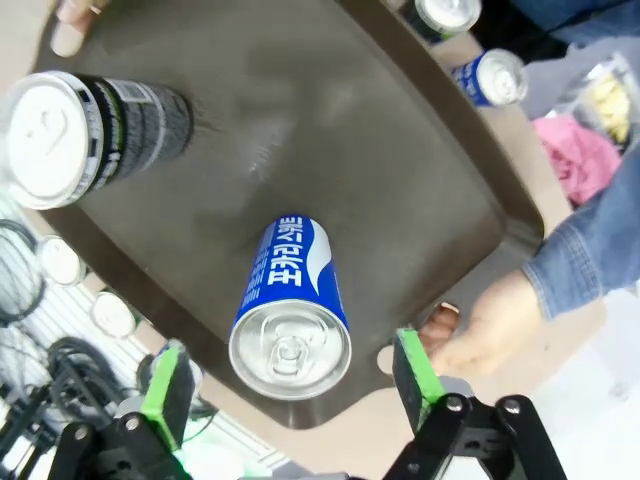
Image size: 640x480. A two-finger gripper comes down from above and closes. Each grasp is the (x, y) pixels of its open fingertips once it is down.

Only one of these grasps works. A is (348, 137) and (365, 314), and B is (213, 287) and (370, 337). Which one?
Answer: B

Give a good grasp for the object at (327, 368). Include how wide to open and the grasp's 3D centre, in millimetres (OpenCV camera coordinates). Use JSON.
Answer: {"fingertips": [[213, 321], [365, 320]], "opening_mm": 75, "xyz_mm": [-15, 36, 175]}

